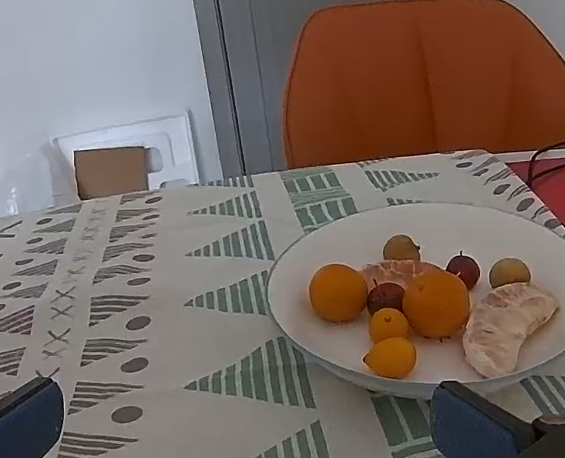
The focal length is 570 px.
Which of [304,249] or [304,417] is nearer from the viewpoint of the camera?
[304,417]

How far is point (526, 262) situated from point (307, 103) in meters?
0.495

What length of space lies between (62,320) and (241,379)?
0.165 metres

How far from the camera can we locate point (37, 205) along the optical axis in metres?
1.661

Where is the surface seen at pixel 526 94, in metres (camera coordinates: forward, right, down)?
(0.825, 0.381, -0.210)

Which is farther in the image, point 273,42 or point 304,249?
point 273,42

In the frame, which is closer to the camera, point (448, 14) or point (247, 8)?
point (448, 14)

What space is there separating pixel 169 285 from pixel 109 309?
0.163ft

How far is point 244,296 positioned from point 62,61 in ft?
5.137

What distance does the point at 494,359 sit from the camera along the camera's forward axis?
0.963ft

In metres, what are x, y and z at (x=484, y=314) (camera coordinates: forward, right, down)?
(0.327, 0.121, 0.050)

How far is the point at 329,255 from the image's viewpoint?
1.333 feet

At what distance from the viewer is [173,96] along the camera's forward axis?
69.87 inches

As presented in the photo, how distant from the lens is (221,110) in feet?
5.881

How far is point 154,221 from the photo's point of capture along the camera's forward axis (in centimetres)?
56.1

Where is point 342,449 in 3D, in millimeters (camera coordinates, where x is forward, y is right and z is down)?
(277, 32, 112)

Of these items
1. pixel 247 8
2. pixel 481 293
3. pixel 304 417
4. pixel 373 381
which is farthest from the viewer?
pixel 247 8

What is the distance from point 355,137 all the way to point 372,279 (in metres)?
0.476

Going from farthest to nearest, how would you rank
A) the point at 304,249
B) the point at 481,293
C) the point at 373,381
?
the point at 304,249
the point at 481,293
the point at 373,381

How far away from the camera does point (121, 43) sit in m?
1.691

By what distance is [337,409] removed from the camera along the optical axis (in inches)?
11.94

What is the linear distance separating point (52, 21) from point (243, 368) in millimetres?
1654

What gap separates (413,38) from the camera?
86.4cm
